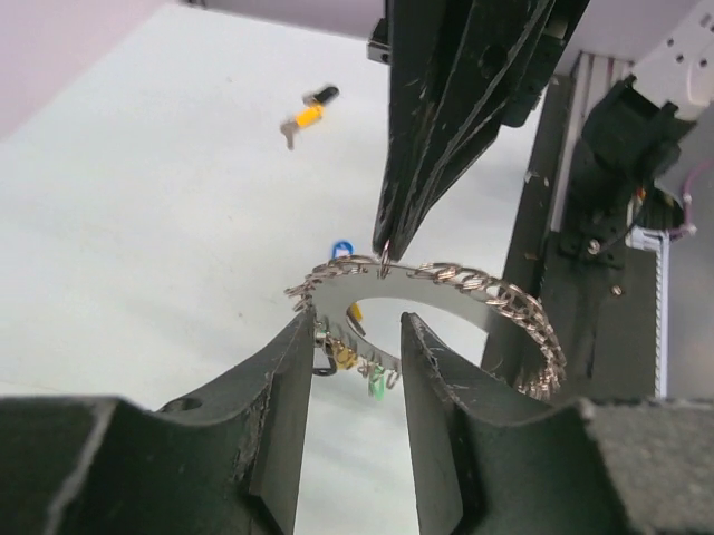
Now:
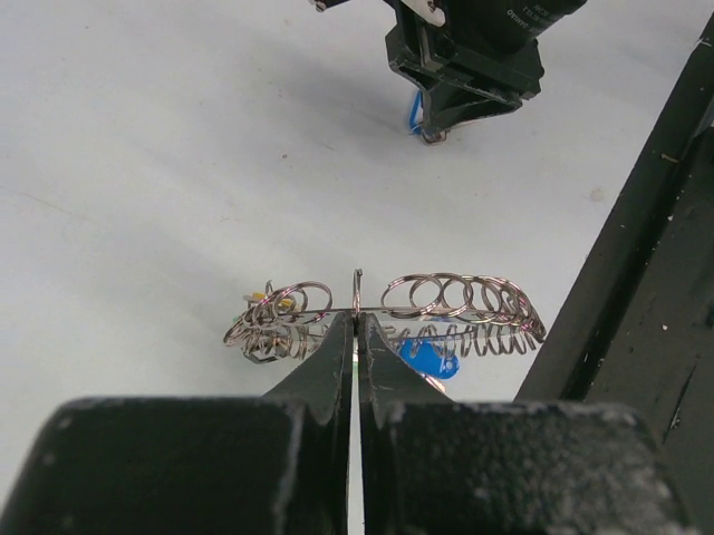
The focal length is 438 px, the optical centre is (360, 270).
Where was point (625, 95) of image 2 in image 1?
[485, 219]
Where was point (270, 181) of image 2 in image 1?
[230, 335]
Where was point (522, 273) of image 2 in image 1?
hidden
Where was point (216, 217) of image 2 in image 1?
[191, 372]
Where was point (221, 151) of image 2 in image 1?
[190, 319]
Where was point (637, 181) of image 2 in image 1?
[510, 277]
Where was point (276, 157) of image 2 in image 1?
[233, 316]
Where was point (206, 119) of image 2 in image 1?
[177, 298]
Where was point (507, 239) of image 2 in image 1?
hidden
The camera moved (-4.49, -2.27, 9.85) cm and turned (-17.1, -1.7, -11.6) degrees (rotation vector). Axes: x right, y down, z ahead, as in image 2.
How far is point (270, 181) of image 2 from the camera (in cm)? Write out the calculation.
Match in image 1: (230, 335)
Lens distortion: small
Without the rotation = (230, 335) rotated by (17.1, 1.7, 11.6) degrees = (246, 178)
Disparity in x = 246 - 270 = -24 px
Pixels from centre = 246 - 360 = -114 px
Depth = (focal length · move right - pixels from centre · move ahead) / disparity = (438 · (-4.49) - (-114) · 9.85) / (-24) = (-1966.62 - (-1122.9)) / (-24) = -843.72 / (-24) = 35.2 cm
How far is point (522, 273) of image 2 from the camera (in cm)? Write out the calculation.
Match in image 1: hidden, so can't triangulate
Estimated depth ≈ 33.8 cm
